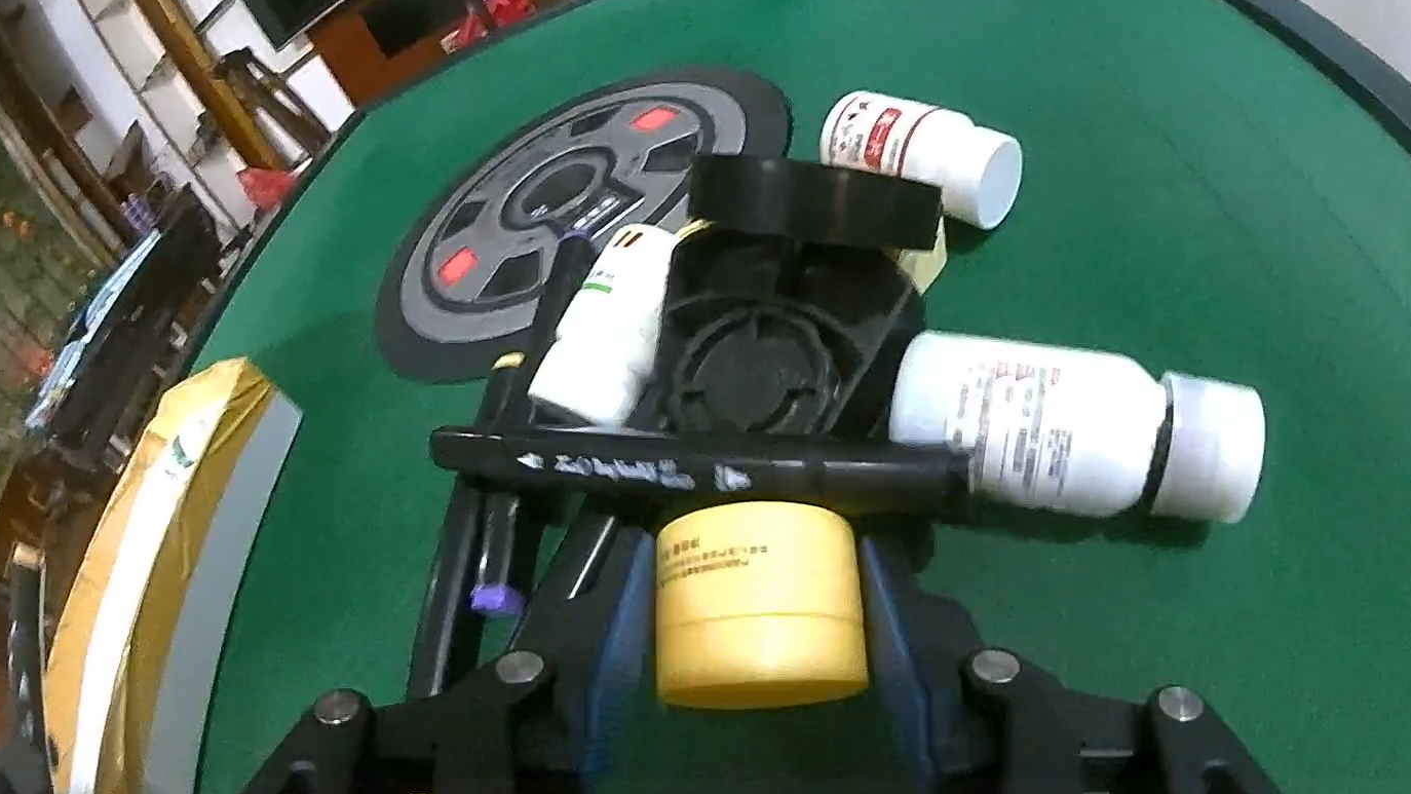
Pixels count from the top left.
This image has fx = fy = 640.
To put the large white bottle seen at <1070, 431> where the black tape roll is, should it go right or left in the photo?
left

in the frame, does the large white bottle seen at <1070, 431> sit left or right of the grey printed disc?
right

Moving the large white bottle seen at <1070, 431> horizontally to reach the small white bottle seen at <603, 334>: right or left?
left

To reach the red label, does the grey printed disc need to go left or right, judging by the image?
right

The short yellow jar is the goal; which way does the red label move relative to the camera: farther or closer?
closer

